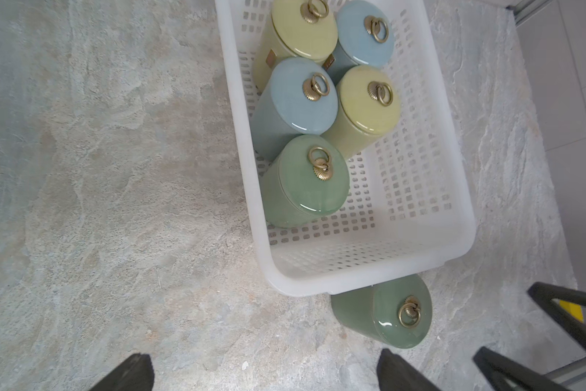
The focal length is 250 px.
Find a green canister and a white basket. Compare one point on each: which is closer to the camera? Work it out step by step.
Green canister: at (387, 310), depth ≈ 25.3 cm
White basket: at (402, 226), depth ≈ 32.3 cm
Depths: 25.3 < 32.3
Closer: green canister
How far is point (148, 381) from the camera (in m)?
0.092
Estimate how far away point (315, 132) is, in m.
0.255
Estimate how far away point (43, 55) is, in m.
0.266
